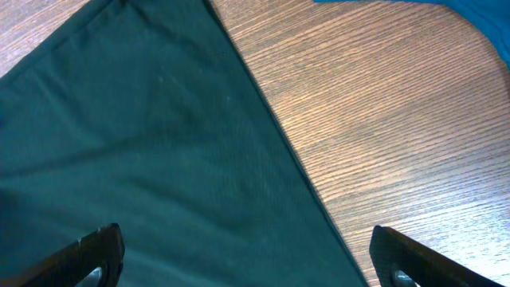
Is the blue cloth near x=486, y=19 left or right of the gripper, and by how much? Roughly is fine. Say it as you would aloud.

Sixteen centimetres right

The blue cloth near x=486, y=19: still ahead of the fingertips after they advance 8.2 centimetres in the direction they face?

Yep

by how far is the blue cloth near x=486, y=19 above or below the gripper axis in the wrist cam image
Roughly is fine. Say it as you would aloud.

Seven centimetres up

